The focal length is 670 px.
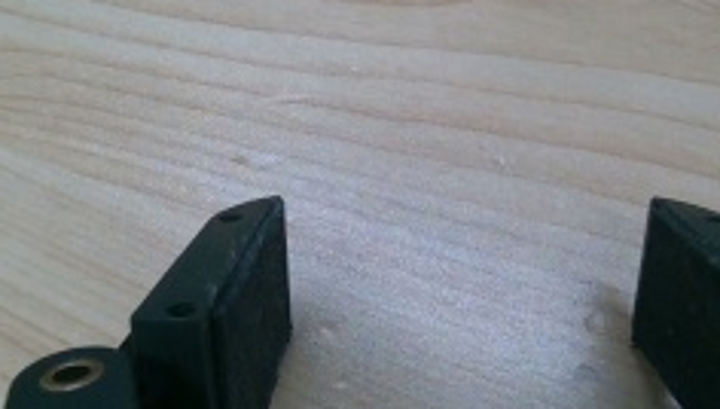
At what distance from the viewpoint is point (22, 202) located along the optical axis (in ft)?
0.419

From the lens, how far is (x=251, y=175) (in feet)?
0.419

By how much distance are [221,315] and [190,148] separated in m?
0.069

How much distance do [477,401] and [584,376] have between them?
0.059ft

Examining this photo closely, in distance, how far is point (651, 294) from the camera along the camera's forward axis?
0.292 ft

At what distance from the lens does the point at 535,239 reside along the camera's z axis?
0.117 meters

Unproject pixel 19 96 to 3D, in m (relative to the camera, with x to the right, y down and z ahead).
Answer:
(-0.069, -0.022, 0.141)

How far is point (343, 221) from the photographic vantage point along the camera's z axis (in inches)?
4.78

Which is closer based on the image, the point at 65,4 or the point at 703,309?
the point at 703,309

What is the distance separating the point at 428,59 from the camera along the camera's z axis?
14.0cm

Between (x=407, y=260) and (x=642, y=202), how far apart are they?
0.045 meters

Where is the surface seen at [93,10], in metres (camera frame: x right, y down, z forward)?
(-0.059, -0.043, 0.152)

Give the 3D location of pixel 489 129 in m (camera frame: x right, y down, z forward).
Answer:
(0.026, -0.015, 0.130)

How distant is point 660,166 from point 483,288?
44 mm

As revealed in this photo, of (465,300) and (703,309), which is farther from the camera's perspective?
(465,300)

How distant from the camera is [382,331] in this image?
0.110 metres

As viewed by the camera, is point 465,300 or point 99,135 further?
point 99,135

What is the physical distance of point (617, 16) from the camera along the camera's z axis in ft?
0.469

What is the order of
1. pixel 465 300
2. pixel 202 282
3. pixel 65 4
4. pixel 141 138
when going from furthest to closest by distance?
pixel 65 4 → pixel 141 138 → pixel 465 300 → pixel 202 282

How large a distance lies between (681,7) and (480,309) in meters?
0.087

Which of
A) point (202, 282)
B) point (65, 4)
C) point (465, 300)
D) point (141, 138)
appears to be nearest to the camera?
point (202, 282)

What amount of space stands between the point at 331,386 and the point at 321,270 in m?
0.021

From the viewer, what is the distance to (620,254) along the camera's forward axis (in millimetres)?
114
